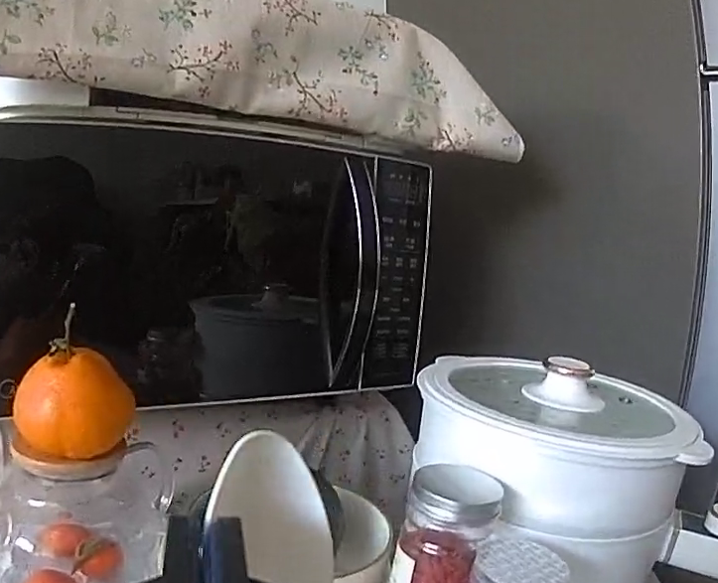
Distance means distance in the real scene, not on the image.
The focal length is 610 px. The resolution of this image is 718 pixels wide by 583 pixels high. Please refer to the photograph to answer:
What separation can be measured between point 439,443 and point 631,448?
0.133 meters

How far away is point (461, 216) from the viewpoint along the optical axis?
2.769ft

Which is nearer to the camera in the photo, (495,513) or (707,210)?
(495,513)

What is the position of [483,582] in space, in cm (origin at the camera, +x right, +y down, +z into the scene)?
(7.4, 15.0, 29.8)

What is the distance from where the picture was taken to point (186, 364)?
0.514 meters

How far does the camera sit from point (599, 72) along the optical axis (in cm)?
66.0

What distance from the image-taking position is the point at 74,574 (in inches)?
14.76

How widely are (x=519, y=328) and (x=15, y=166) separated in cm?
59.9

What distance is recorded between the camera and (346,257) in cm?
58.7

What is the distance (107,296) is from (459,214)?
0.529 m

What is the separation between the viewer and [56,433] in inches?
12.97

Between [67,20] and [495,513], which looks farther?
[67,20]

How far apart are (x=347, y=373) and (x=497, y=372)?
6.61 inches

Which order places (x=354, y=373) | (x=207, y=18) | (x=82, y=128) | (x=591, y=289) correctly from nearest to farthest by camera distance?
(x=82, y=128), (x=207, y=18), (x=354, y=373), (x=591, y=289)

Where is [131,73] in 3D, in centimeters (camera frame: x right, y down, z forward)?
(-16.0, -16.9, 41.8)

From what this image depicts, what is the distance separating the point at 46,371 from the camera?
33.8 centimetres

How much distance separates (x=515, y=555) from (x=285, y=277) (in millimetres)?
327

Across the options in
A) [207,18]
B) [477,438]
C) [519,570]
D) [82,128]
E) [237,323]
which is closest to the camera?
[519,570]

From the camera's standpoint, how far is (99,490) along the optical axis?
36.2 centimetres

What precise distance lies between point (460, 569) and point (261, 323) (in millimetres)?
301

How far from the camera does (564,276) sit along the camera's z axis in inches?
28.03

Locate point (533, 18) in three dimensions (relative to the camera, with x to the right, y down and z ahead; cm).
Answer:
(24.6, -35.7, 72.7)

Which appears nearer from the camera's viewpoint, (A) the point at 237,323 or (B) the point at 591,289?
(A) the point at 237,323
